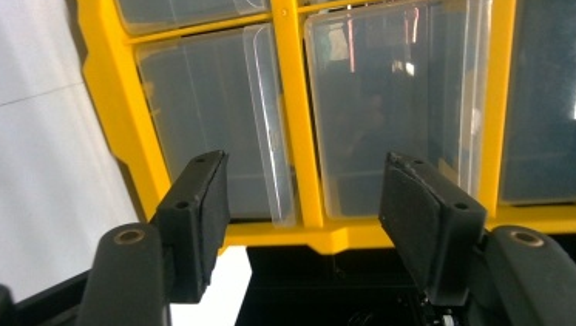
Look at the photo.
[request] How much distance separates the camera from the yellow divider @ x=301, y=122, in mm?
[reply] 181 mm.
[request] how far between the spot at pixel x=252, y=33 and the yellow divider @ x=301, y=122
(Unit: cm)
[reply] 5.2 cm.
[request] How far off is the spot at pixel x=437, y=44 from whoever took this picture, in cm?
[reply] 16.3 cm.
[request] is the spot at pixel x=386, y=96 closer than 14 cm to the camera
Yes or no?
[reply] No.
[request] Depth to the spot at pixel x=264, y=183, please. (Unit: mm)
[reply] 201 mm.
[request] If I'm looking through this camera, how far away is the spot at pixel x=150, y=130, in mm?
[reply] 195 mm.
